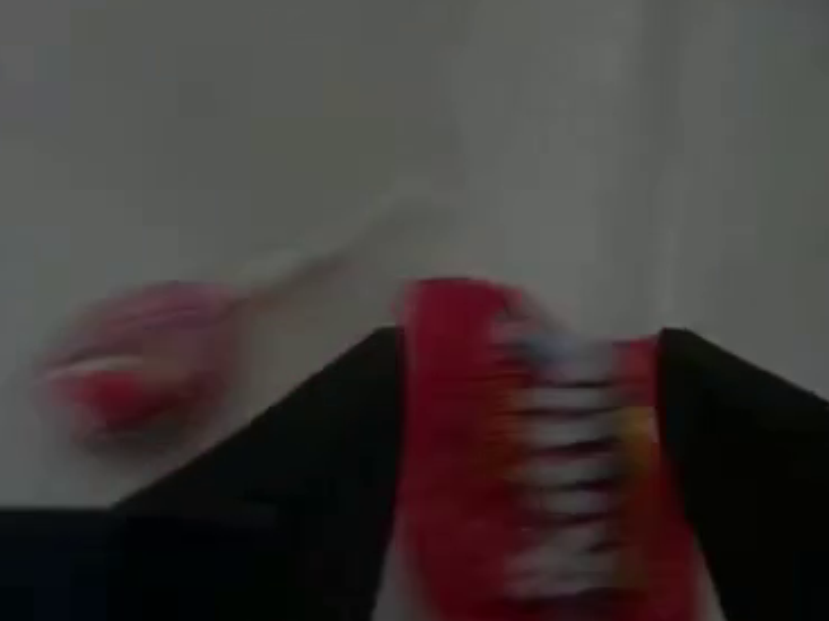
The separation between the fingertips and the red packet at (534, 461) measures 1.9 centimeters.
